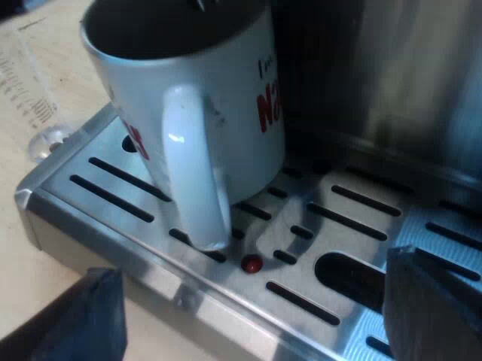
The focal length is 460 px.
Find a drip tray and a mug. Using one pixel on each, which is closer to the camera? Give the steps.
Drip tray: pixel (75, 222), depth ~ 25.4 cm
Mug: pixel (203, 113), depth ~ 17.3 cm
Depths: 17.3 < 25.4
Answer: mug
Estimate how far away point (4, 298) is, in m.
0.29
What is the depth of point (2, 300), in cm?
29.1
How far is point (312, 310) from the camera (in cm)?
20.2
